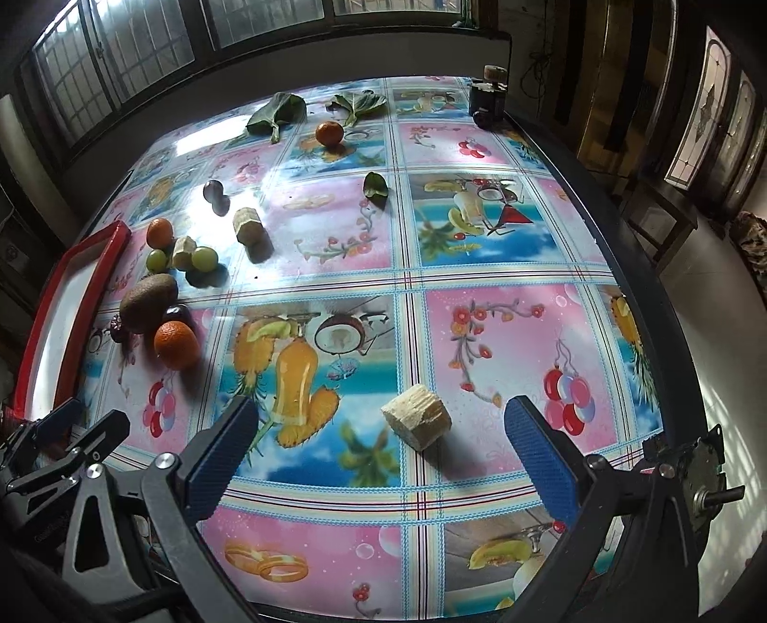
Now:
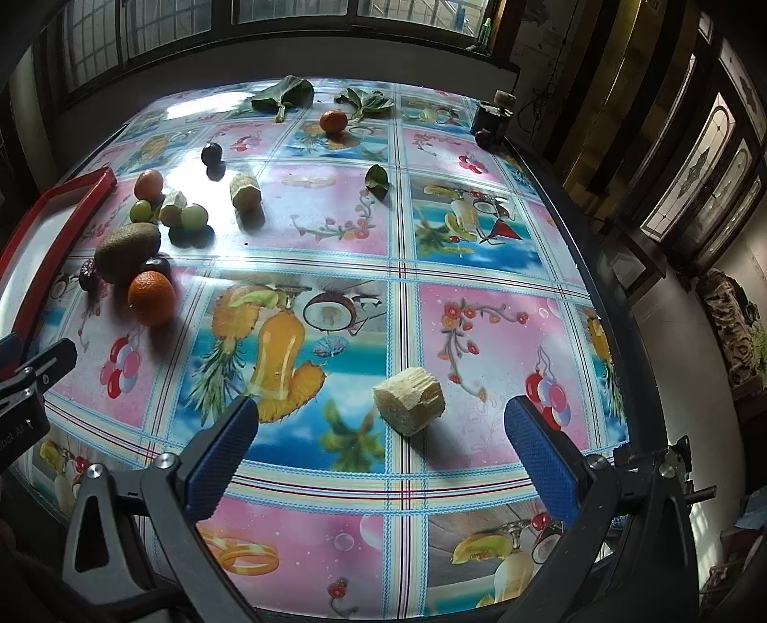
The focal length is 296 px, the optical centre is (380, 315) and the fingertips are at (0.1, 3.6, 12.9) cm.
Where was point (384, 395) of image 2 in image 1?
[389, 416]
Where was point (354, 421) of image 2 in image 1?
[369, 438]
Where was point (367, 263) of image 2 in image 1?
[372, 279]
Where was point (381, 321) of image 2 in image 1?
[389, 337]
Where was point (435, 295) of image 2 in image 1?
[443, 301]
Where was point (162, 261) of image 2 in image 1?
[181, 309]
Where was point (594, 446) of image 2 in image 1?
[622, 439]
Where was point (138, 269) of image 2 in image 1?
[161, 318]
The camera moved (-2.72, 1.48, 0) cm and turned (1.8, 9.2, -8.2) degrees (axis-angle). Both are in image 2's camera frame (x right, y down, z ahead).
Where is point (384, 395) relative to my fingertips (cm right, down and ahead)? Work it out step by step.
In image 1: (389, 416)
Lens distortion: small
Without the rotation = (389, 416) rotated by (-1.8, -9.2, 8.2) degrees = (326, 425)
Disparity in x = 326 - 384 = -58 px
Pixels from centre = 326 - 380 = -54 px
Depth = (focal length · move right - pixels from centre · move ahead) / disparity = (296 · (-2.72) - (-54) · 0) / (-58) = (-805.12 - 0) / (-58) = -805.12 / (-58) = 13.9 cm
Right of the camera = (x - centre x) · depth / focal length = (384 - 380) · 13.9 / 296 = 0.2 cm
Down from the camera = (y - centre y) · depth / focal length = (395 - 315) · 13.9 / 296 = 3.8 cm
Offset = (right, down, depth) - fingertips = (0.2, 3.8, 13.9) - (0.1, 3.6, 12.9) = (0.1, 0.2, 1.0) cm
Between the fingers? maybe
